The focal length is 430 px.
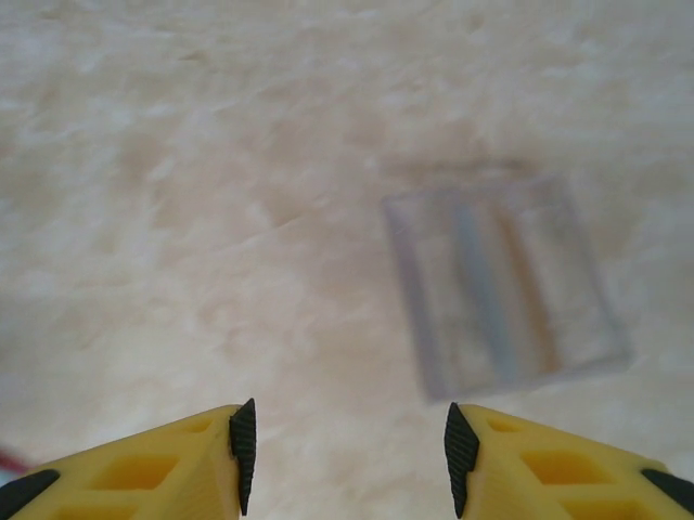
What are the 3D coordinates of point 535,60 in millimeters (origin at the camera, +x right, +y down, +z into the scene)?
(138, -150, 310)

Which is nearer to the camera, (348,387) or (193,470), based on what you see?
(193,470)

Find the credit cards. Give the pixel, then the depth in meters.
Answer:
[504,287], 0.259 meters

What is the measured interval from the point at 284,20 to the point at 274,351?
0.896ft

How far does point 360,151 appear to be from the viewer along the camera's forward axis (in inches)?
11.91

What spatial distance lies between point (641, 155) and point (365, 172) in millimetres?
181

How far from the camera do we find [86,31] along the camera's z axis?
37.9 centimetres

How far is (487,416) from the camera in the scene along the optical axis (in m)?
0.08

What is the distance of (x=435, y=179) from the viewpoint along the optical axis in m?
0.29

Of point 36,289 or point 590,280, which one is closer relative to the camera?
point 590,280

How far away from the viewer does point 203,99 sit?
1.103 ft

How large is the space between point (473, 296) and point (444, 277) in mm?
21

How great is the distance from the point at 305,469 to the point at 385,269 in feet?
0.42

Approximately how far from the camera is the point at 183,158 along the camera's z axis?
12.59 inches

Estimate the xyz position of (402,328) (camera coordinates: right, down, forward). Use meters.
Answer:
(0.034, 0.039, 0.258)

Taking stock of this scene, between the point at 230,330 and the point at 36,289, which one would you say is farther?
the point at 36,289

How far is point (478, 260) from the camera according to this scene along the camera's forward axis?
26.6cm

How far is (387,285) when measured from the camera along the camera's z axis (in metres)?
0.27
